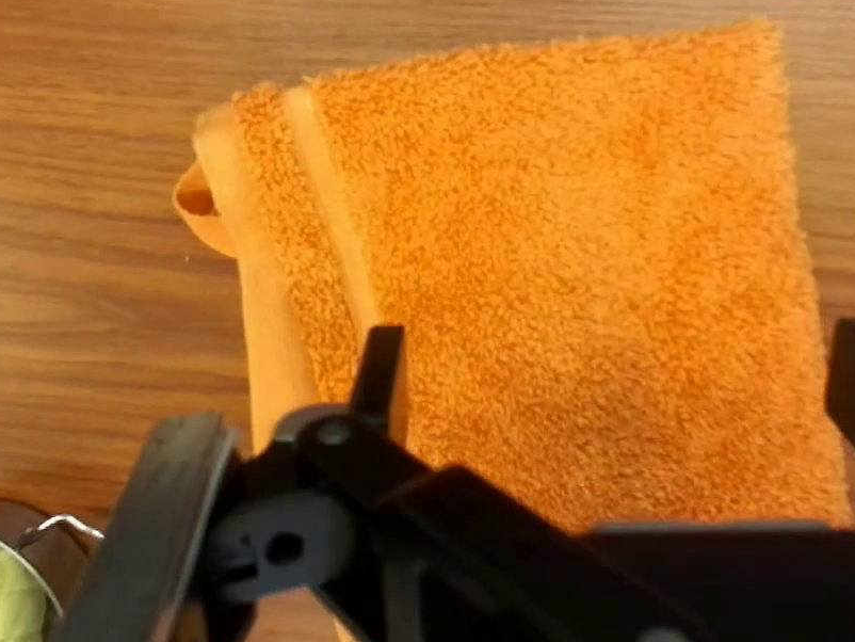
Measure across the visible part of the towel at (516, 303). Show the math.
True size ~ 18.5 cm
Edges: (246, 338), (811, 266)
Size in the image = sqrt((811 - 246)**2 + (338 - 266)**2) = 570 px
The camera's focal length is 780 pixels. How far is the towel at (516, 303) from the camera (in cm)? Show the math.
Depth = focal length * true size / size in the image = 780 * 18.5 / 570 = 25.3 cm
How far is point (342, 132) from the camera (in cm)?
25.3
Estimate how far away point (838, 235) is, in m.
0.26
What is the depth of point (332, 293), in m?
0.25
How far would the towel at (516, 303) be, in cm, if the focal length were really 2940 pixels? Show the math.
Depth = focal length * true size / size in the image = 2940 * 18.5 / 570 = 95.4 cm
